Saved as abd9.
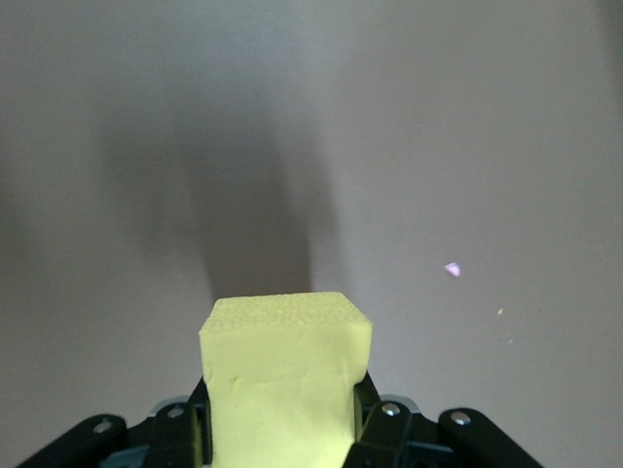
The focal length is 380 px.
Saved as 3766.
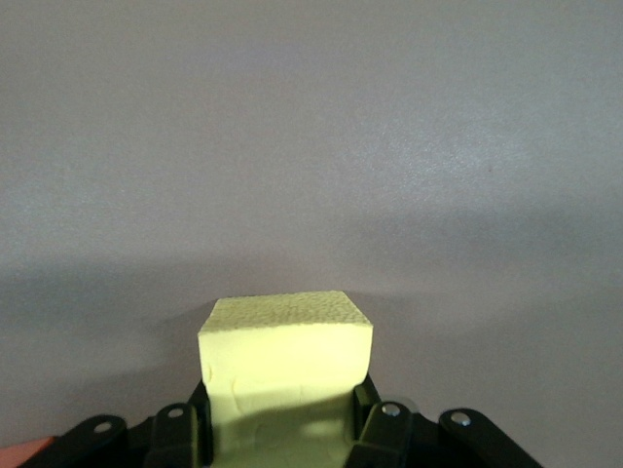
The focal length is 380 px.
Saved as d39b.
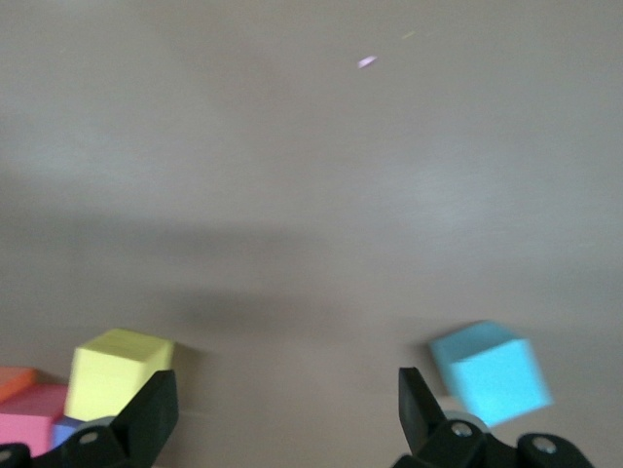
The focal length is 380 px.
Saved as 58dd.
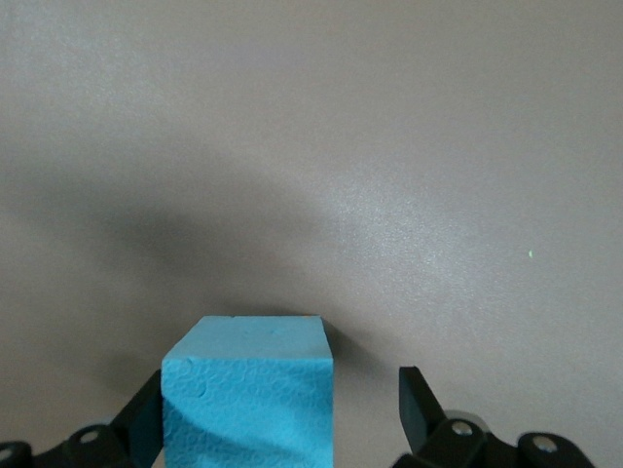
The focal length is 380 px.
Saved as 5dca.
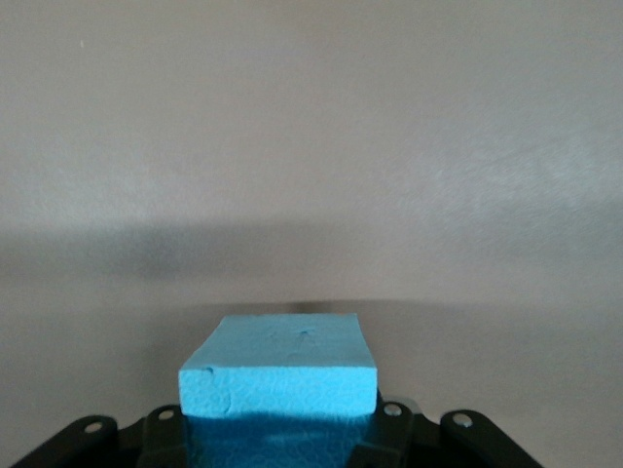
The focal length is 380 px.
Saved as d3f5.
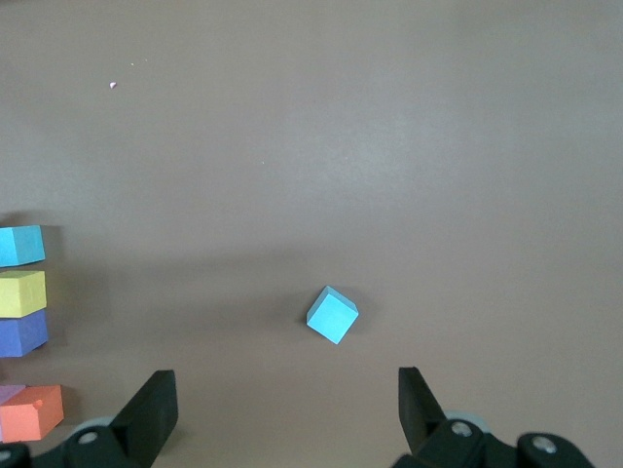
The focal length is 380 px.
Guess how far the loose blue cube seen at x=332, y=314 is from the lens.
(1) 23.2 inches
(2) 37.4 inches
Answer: (1)
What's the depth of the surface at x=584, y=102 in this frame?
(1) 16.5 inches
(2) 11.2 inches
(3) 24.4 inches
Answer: (3)
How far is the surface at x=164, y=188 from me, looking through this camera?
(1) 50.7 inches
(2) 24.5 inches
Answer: (2)
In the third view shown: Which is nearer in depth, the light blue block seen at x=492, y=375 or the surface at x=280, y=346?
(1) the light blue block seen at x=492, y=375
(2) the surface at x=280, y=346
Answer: (1)
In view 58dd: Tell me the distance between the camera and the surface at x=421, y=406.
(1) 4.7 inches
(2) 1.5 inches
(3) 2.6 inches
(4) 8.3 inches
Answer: (1)
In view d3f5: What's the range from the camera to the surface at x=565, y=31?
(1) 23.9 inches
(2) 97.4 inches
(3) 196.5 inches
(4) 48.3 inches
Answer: (1)
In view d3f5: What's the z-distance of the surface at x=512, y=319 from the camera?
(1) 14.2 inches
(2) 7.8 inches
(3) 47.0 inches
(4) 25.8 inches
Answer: (4)
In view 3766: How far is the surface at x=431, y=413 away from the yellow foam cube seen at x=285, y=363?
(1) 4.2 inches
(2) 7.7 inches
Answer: (1)
